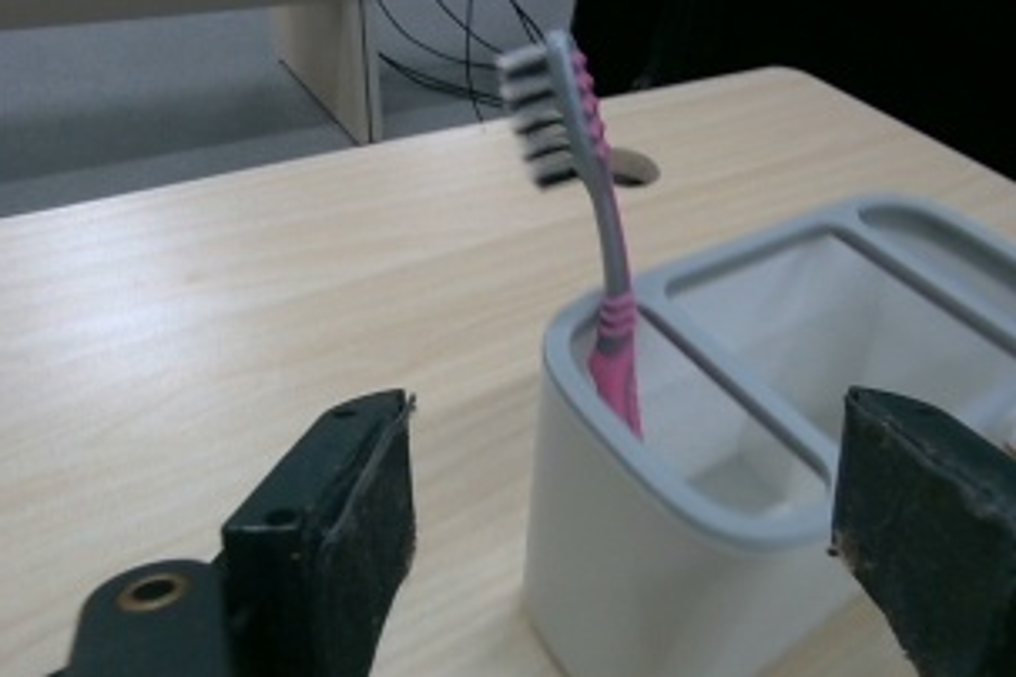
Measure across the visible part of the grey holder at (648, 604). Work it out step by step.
Real span ≈ 17.8 cm
Opposite edges: (537, 633), (943, 209)
Span in the image = √((943 - 537)² + (633 - 209)²) = 587 px
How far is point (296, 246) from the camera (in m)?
0.358
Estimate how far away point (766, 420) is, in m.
0.157
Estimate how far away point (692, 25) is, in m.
1.224
